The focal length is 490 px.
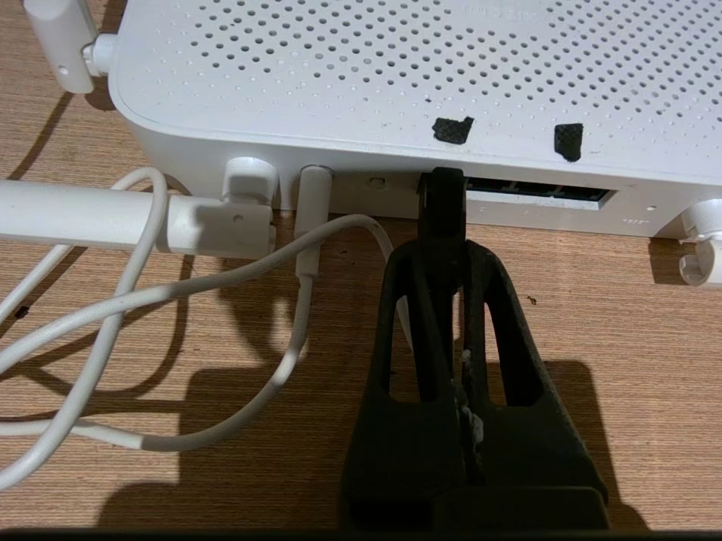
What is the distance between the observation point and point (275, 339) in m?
0.14

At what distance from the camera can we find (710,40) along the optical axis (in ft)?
0.45

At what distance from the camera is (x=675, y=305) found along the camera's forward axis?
15.0 centimetres

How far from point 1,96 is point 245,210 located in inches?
4.20

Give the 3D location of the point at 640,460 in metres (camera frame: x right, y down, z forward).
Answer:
(0.079, 0.054, 0.130)

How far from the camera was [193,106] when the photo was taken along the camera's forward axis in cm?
12.0

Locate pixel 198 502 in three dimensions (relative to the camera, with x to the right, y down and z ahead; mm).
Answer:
(-39, 56, 119)

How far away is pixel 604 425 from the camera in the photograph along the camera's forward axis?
0.13 m

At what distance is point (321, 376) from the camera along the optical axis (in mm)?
132

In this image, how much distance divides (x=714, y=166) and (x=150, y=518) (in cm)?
16.8

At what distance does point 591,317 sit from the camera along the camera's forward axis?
0.482 ft

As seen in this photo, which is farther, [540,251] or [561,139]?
[540,251]

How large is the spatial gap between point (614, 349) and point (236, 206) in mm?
117

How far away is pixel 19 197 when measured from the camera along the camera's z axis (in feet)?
0.39

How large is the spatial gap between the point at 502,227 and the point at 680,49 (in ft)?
0.24

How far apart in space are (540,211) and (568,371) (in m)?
0.05

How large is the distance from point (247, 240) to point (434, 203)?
46mm

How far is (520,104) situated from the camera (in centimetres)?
12.4

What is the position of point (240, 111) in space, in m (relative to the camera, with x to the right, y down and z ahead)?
(-0.029, -0.038, 0.120)
